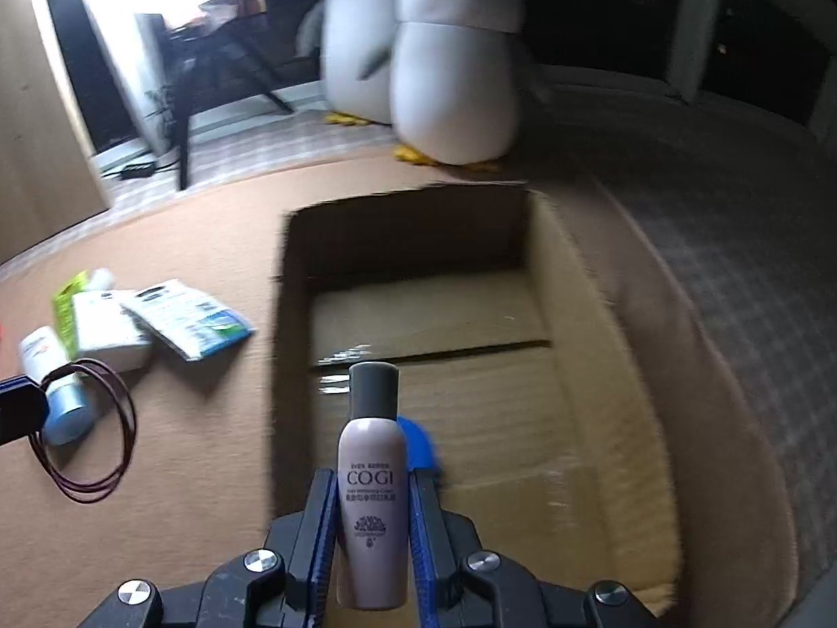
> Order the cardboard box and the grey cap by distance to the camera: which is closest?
The grey cap
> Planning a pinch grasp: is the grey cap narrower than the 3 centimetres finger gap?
Yep
